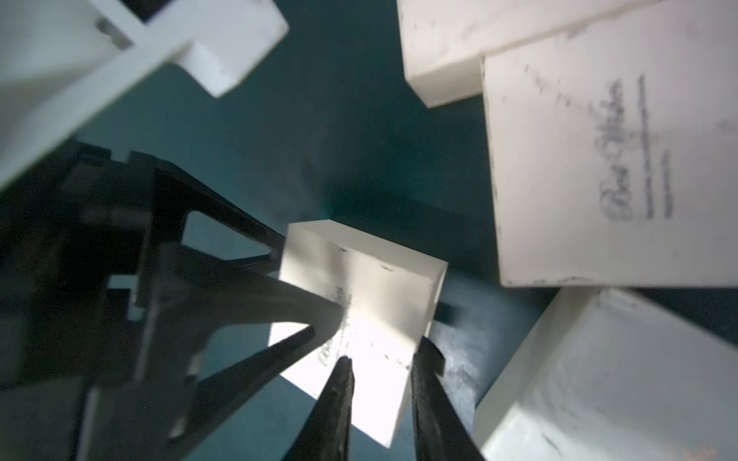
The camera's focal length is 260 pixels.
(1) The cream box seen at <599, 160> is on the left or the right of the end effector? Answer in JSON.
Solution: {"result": "right"}
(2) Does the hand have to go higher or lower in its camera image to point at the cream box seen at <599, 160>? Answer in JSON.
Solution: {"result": "up"}
